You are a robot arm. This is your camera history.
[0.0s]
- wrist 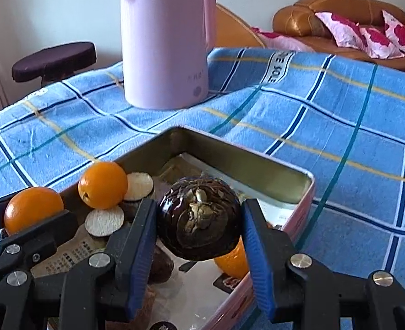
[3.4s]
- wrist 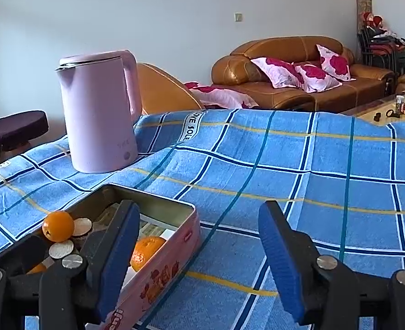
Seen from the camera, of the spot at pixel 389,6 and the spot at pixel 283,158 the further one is the spot at pixel 389,6.
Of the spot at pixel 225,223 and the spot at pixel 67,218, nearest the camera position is the spot at pixel 67,218.
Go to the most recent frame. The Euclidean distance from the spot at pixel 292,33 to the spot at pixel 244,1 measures 77.3 centimeters.
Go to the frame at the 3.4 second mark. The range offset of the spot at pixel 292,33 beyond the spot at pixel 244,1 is 41.4 centimeters.
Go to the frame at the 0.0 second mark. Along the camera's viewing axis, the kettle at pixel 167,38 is 34.8 centimeters out.
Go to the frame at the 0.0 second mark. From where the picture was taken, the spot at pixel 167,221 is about 11.2 centimeters away.
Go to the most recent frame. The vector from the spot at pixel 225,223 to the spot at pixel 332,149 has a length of 22.8 centimeters.
